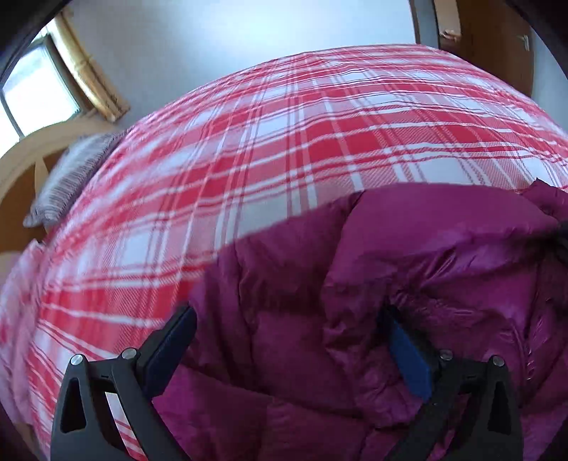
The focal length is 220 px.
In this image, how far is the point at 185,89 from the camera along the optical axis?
1353 mm

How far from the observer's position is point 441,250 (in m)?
0.091

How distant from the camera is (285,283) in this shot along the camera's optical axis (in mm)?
119

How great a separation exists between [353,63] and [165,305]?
595 millimetres

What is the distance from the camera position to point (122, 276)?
0.597 ft

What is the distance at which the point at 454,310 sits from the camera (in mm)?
83

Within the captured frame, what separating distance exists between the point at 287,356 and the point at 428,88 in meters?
0.402

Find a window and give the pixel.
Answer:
[36, 88]

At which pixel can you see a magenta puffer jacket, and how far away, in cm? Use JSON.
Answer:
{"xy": [408, 283], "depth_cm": 10.0}

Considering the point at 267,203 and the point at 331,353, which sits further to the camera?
the point at 267,203

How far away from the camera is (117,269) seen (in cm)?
19.0

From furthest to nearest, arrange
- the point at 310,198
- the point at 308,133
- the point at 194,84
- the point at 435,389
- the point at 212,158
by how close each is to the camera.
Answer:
1. the point at 194,84
2. the point at 212,158
3. the point at 308,133
4. the point at 310,198
5. the point at 435,389

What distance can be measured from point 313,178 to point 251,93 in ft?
1.147

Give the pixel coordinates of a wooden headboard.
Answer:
(32, 156)

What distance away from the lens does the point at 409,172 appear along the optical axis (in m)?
0.143

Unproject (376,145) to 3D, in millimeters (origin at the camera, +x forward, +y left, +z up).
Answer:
(170, -81, 89)

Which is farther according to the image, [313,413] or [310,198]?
[310,198]

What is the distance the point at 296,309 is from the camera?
0.383 feet

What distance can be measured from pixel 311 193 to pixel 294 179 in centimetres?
2.4

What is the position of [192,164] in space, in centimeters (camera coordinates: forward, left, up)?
(25.7, 12.3, 10.6)
